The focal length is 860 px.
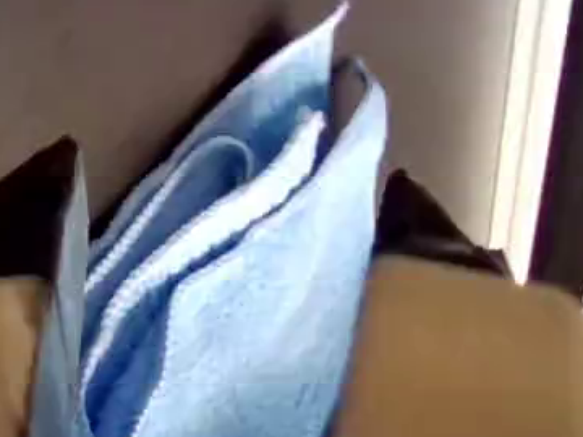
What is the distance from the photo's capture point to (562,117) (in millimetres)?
622

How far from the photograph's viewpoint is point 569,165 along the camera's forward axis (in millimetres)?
648

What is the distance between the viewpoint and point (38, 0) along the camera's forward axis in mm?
148

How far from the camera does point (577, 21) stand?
56.9 cm

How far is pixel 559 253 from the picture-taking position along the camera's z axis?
0.70 metres
